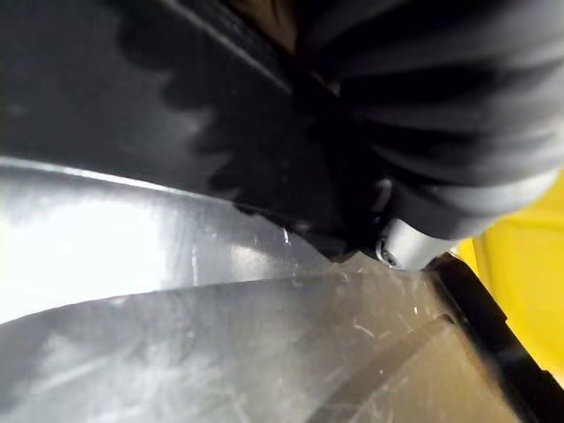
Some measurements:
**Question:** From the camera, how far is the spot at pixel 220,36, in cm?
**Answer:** 7.7

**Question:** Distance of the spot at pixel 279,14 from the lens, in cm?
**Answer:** 7.6

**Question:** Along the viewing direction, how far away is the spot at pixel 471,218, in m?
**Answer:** 0.083

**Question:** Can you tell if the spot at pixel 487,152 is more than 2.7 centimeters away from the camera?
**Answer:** Yes

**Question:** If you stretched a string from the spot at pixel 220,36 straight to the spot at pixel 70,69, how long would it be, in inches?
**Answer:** 1.5

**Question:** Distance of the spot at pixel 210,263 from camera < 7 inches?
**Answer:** Yes

